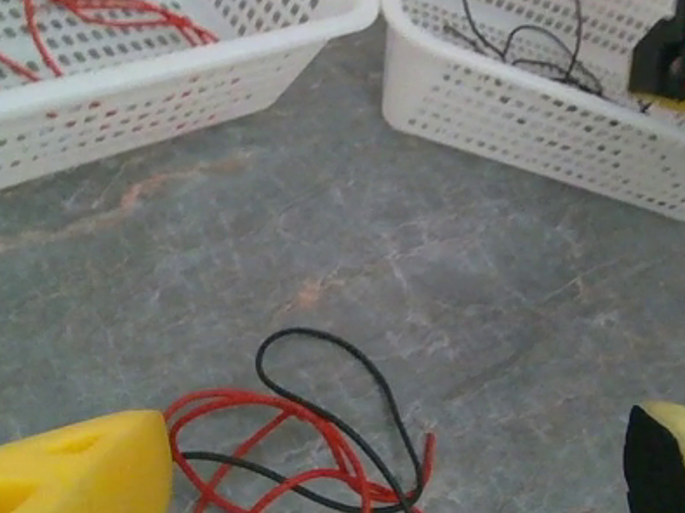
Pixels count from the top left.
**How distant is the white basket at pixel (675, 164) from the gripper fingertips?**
43 cm

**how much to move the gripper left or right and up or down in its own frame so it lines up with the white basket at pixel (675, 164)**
19 cm right and 12 cm down

